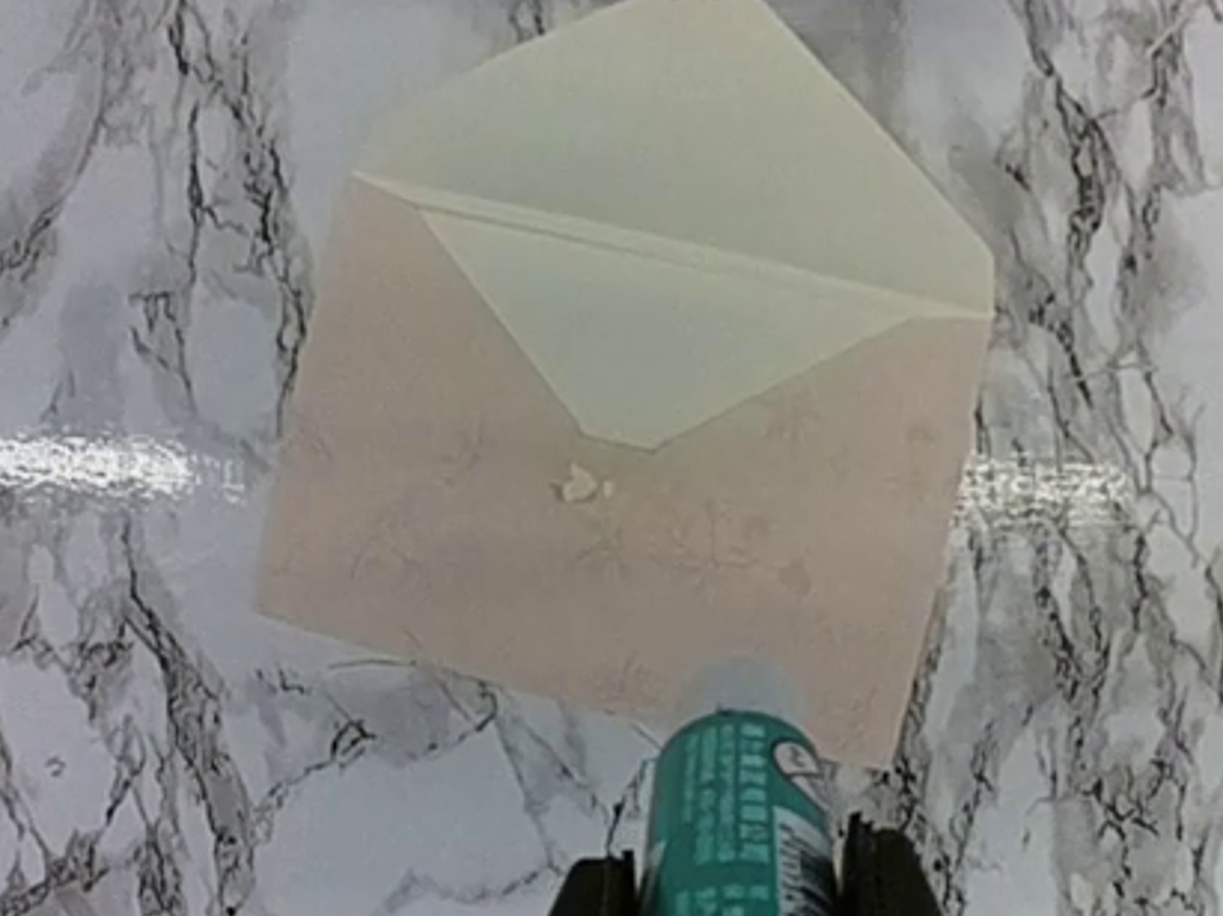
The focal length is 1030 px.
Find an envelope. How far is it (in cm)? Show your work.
Position in the image: (638, 391)
Edges: (325, 263), (970, 417)
Span in the image = √((970 - 325)² + (417 - 263)²) = 663 px
Actual span ≈ 16.0 cm
Distance from the camera = focal length × actual span / span in the image = 1030 × 16.0 / 663 = 24.9 cm
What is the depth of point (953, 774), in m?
0.235
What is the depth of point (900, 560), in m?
0.236
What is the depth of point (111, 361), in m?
0.240
